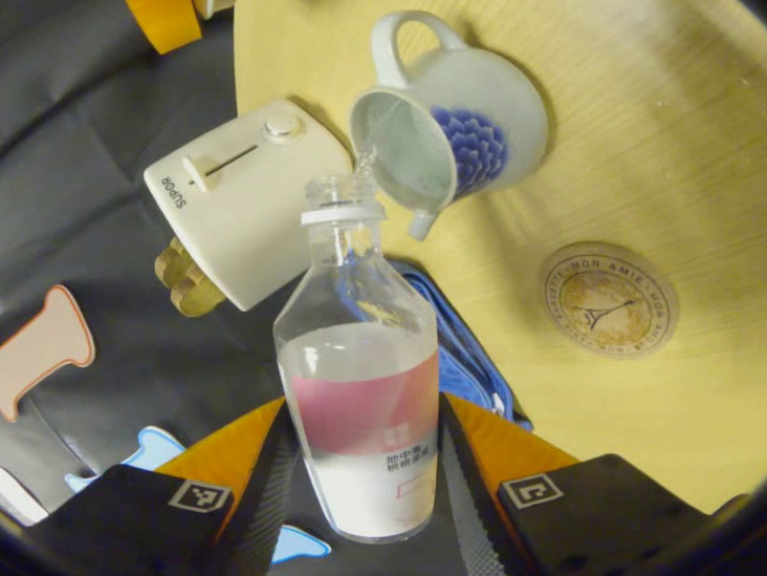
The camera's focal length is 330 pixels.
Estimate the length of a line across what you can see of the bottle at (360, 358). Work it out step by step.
Actual size ≈ 5.3 cm
Opposite edges: (278, 368), (437, 350)
Size in pixels = √((437 − 278)² + (368 − 350)²) = 160 px
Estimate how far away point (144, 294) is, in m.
0.374
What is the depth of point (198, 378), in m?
0.362
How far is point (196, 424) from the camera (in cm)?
34.1
